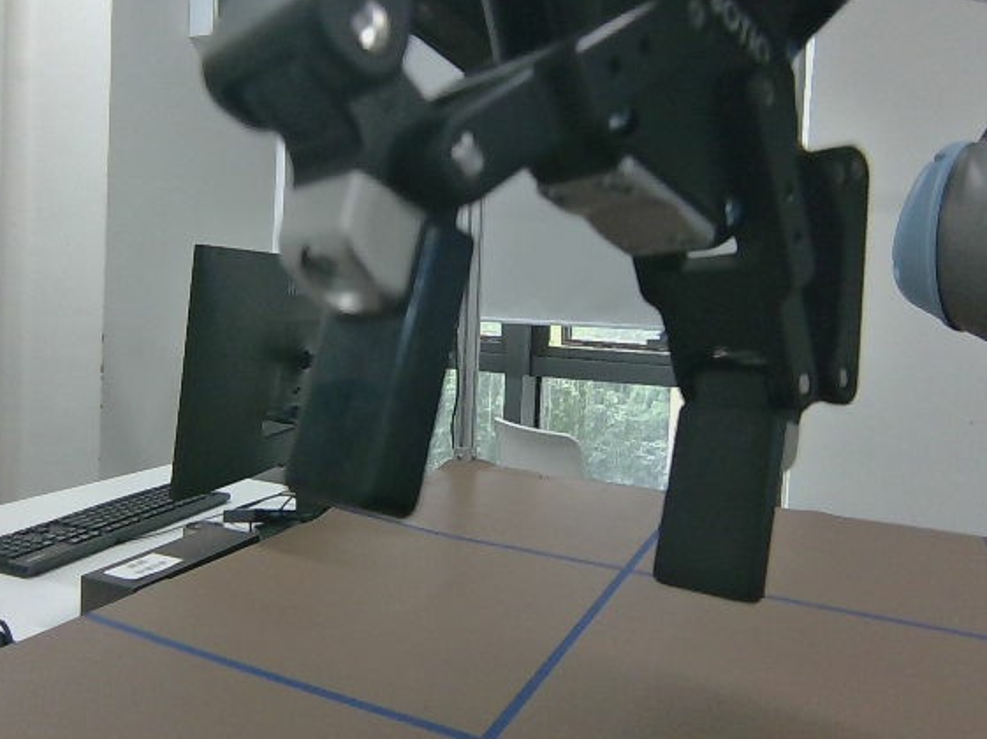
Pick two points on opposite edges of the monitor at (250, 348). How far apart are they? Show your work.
True size ≈ 30.7 cm
Edge pixels: (238, 478), (260, 252)
Size in the image = √((260 − 238)² + (478 − 252)²) = 227 px
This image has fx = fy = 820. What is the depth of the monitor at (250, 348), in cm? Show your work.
Distance from the camera = focal length × true size / size in the image = 820 × 30.7 / 227 = 110.9 cm
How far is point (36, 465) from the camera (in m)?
2.287
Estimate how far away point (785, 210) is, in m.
0.154
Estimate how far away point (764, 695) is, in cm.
64.1
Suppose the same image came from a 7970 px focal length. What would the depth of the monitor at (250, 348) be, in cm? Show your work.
Distance from the camera = focal length × true size / size in the image = 7970 × 30.7 / 227 = 1077.9 cm
